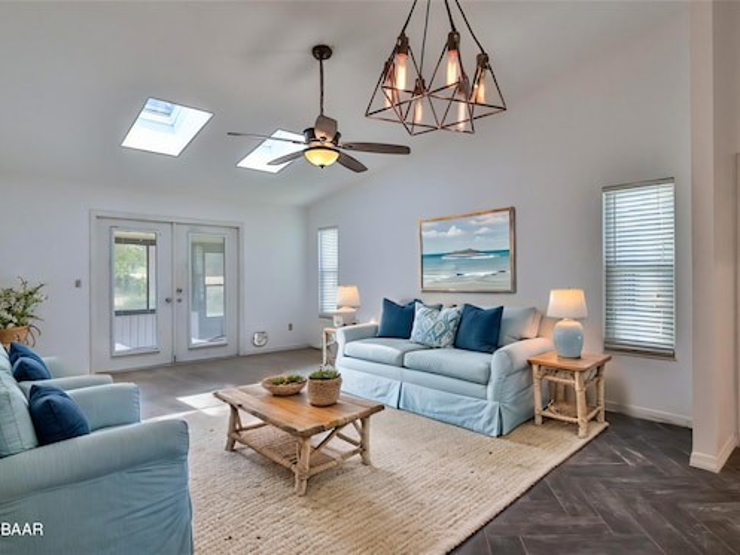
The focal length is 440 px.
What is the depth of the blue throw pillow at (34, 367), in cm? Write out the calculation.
Endpoints: (13, 374), (49, 372)
Real size ≈ 20.5 cm
Size in the image = sqrt((49 - 13)^2 + (374 - 372)^2) = 36 px
Distance from the camera = focal length * real size / size in the image = 440 * 20.5 / 36 = 250.6 cm
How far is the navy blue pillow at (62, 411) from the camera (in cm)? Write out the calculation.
Endpoints: (38, 384), (54, 443)
Real size ≈ 23.9 cm
Size in the image = sqrt((54 - 38)^2 + (443 - 384)^2) = 61 px
Distance from the camera = focal length * real size / size in the image = 440 * 23.9 / 61 = 172.4 cm
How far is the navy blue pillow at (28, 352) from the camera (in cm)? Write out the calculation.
Endpoints: (9, 359), (43, 359)
Real size ≈ 21.7 cm
Size in the image = 43 - 9 = 34 px
Distance from the camera = focal length * real size / size in the image = 440 * 21.7 / 34 = 280.8 cm
